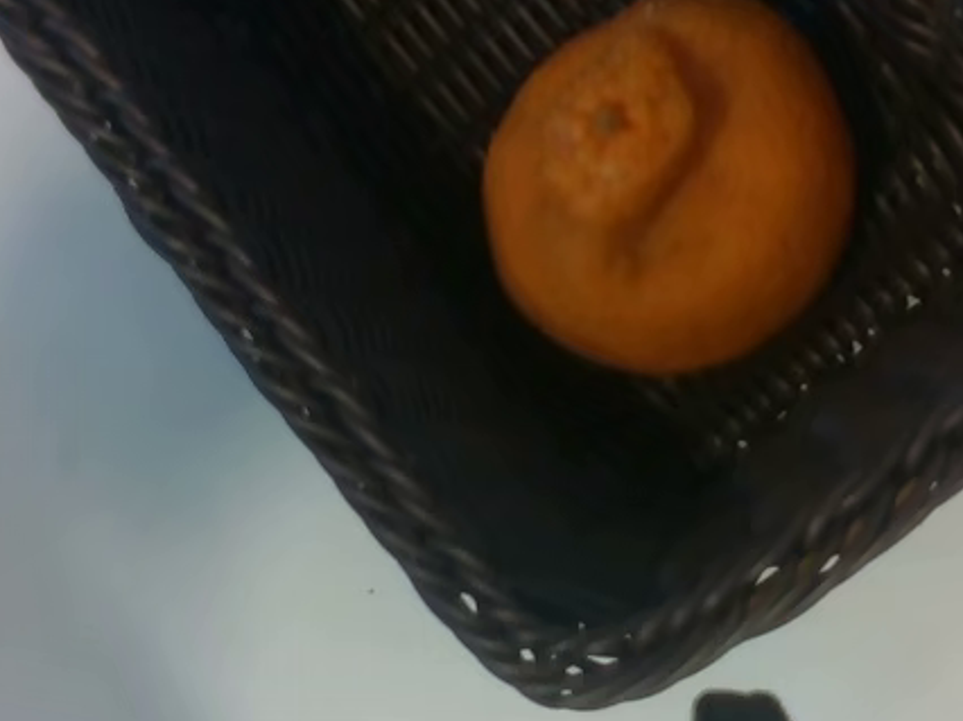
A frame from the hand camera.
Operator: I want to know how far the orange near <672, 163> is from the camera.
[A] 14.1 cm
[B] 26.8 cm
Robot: [B] 26.8 cm
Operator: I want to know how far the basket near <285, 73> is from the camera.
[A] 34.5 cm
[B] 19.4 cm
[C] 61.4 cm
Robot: [A] 34.5 cm
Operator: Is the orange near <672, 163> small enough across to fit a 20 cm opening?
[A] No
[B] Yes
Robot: [B] Yes
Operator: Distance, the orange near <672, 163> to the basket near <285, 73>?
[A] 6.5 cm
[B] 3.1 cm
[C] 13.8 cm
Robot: [C] 13.8 cm
